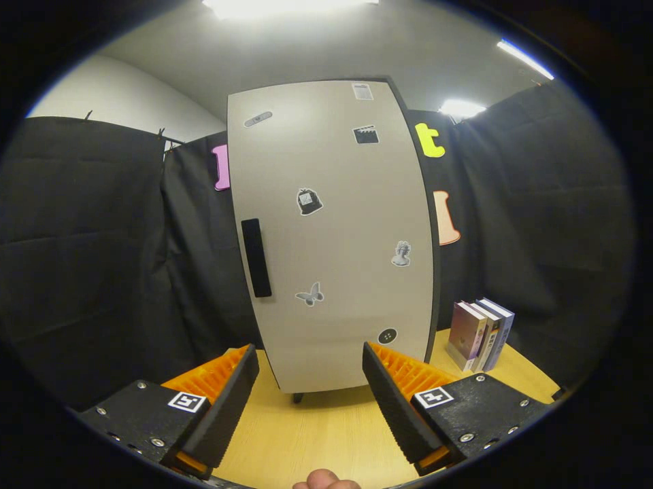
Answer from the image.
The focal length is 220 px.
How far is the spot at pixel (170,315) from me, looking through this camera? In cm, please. Roughly 82.0 centimetres.
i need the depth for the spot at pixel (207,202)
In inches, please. Roughly 39.3 inches.
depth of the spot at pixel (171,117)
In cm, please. Roughly 120.6 centimetres.
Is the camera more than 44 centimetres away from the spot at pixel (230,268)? Yes.
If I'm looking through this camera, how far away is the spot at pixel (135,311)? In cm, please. Roughly 65.8 centimetres.
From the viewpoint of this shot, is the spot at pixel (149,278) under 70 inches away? Yes.
